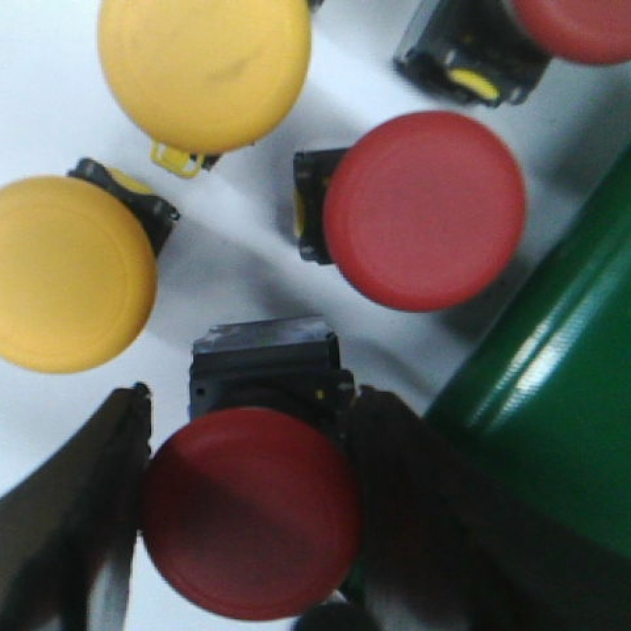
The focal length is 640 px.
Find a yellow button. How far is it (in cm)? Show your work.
Pixel: (57, 268)
Edges: (54, 176), (54, 371)
Apparent size = 371 - 176 = 195 px
True size ≈ 3.8 cm
Distance = focal length × true size / apparent size = 640 × 3.8 / 195 = 12.5 cm
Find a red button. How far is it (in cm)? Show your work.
Pixel: (425, 203)
Edges: (350, 280), (501, 141)
Apparent size = √((501 - 350)² + (280 - 141)²) = 205 px
True size ≈ 3.8 cm
Distance = focal length × true size / apparent size = 640 × 3.8 / 205 = 11.9 cm
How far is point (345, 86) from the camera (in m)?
0.190
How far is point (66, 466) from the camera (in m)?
0.092
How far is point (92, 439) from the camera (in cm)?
10.1
